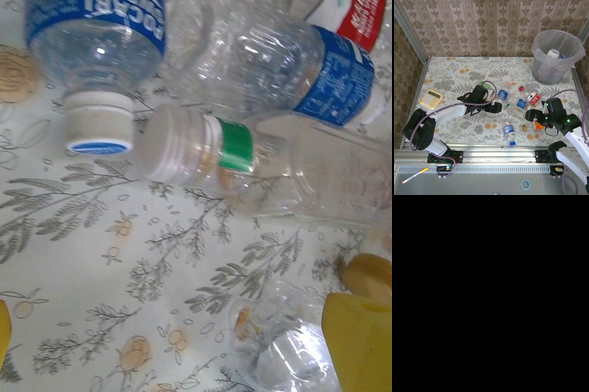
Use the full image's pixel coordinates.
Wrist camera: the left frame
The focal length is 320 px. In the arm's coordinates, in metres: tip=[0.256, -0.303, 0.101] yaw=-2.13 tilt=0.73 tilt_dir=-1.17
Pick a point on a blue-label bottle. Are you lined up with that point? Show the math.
Blue-label bottle: pixel (98, 25)
Where the gripper would land if it went straight down: (89, 279)
Error right in the picture ≈ -0.014 m, ignoring height (the point only appears right of the landing spot because of the viewpoint)
Error up in the picture ≈ 0.102 m
Picture right, in the arm's axes = (cos(yaw), sin(yaw)) = (cos(-2.13), sin(-2.13)) = (-0.531, -0.848)
Picture up, in the arm's axes = (-sin(yaw), cos(yaw)) = (0.848, -0.531)
Move = error right * picture right + error up * picture up = -0.014 * (-0.531, -0.848) + 0.102 * (0.848, -0.531) = (0.094, -0.042) m
Goal = tip + move = (0.256, -0.303) + (0.094, -0.042) = (0.350, -0.345) m
Distance to move = sqrt(0.094^2 + (-0.042)^2) = 0.103 m
Lined up (within 0.02 m)? 0.103 >= 0.02, so no
